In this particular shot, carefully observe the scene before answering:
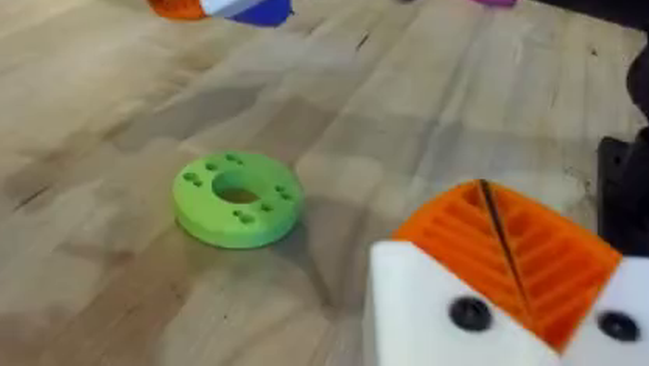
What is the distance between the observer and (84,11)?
2.050 ft

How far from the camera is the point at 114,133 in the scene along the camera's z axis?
46.3 cm

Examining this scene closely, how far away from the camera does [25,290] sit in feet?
1.10

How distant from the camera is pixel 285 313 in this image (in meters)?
0.35

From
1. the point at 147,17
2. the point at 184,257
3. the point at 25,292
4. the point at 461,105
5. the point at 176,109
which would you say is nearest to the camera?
the point at 25,292

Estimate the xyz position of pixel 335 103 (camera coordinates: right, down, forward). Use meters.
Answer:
(0.011, -0.078, 0.552)

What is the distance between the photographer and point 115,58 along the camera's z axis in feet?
1.83

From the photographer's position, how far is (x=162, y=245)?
0.38m

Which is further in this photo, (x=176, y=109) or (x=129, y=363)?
(x=176, y=109)

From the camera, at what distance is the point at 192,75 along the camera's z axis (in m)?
0.55

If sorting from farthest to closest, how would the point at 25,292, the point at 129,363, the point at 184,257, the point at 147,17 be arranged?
the point at 147,17 > the point at 184,257 > the point at 25,292 > the point at 129,363

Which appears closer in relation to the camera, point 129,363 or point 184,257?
point 129,363

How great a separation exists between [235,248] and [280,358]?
0.09 metres

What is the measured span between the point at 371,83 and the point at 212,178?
0.825 ft

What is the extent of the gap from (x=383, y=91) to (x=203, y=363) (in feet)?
1.18

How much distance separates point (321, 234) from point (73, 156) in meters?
0.20

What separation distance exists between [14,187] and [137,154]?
0.09 metres

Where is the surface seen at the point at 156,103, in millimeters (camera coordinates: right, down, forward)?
(-148, -70, 505)

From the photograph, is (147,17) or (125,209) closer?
(125,209)

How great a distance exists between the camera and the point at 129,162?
437 millimetres

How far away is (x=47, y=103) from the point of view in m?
0.48

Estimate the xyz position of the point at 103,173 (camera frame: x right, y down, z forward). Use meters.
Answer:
(-0.162, -0.007, 0.423)

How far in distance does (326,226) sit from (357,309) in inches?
2.99
